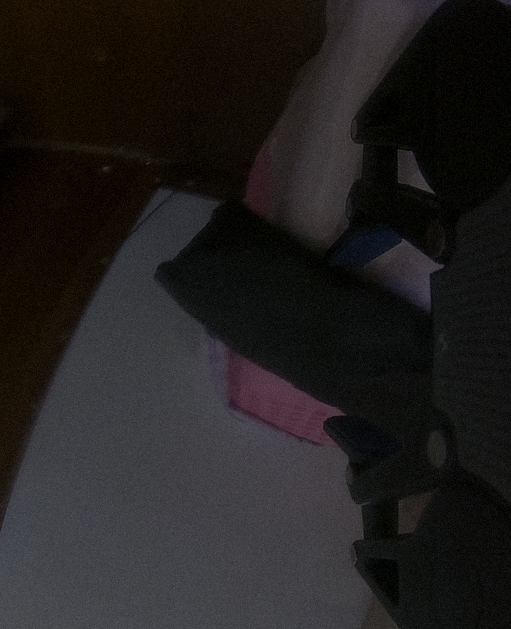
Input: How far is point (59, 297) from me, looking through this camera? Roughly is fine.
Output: I'd say 20 inches.
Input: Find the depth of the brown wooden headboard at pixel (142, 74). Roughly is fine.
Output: I'd say 19 inches.
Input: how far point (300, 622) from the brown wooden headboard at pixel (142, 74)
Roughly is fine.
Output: roughly 34 inches
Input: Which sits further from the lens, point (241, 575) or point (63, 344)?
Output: Point (63, 344) is deeper.
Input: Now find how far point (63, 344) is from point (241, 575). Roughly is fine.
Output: My estimate is 16 inches.
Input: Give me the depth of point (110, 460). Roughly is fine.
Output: 17 inches or so.
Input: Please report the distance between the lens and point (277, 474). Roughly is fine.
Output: Point (277, 474) sits about 18 inches away.
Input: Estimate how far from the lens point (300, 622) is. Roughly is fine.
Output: 14 inches from the camera.
